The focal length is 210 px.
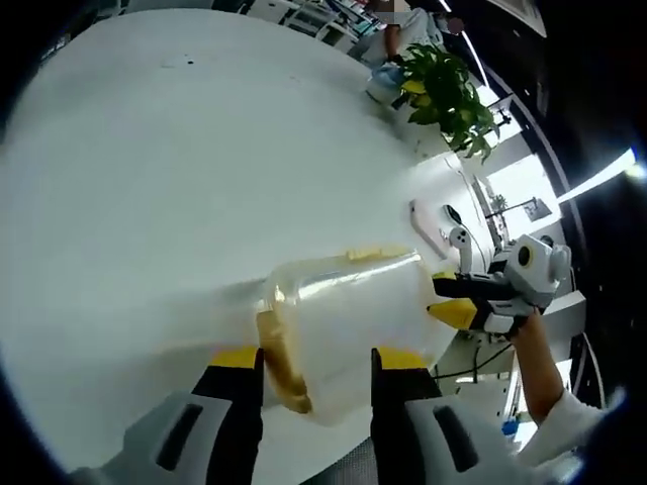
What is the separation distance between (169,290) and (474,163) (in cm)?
412.5

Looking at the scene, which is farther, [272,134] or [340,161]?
[340,161]

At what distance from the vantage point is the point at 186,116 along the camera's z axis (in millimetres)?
173

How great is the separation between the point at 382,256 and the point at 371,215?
0.158 m

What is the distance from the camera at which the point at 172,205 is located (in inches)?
5.80

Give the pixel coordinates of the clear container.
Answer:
(349, 323)

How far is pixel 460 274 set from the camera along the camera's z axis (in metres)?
0.223

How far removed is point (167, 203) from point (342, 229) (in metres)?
0.193

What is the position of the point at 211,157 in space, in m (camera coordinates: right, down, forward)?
(-0.110, -0.093, 0.182)

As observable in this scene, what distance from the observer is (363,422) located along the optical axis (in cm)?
18.8

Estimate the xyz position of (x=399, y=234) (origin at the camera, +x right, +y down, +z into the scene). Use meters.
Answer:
(0.130, -0.024, 0.338)

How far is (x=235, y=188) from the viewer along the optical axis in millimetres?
189

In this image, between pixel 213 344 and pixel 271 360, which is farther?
pixel 213 344

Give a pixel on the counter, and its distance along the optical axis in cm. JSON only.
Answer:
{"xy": [182, 182], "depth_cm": 15.8}

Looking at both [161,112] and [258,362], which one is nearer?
[258,362]

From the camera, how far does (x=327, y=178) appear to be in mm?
272

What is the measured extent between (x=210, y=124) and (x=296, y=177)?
0.124m

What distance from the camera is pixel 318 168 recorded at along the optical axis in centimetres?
27.0

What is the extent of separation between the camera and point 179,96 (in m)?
0.171
